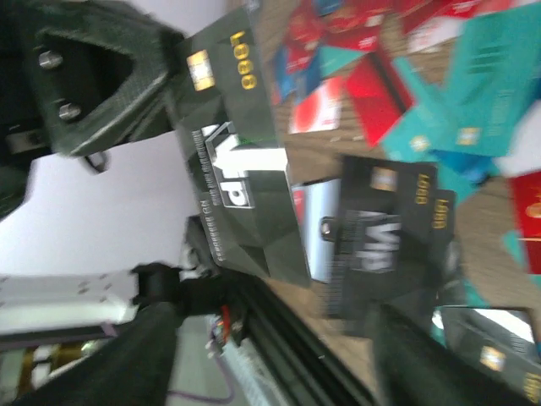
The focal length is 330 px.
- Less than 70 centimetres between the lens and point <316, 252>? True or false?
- true
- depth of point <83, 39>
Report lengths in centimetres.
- 12.5 centimetres
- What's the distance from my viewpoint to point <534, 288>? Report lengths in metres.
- 0.173 metres
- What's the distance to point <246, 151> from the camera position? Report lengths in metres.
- 0.110 metres
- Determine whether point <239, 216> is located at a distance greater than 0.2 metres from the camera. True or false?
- false
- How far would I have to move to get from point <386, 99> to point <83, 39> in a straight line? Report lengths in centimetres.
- 22.7 centimetres
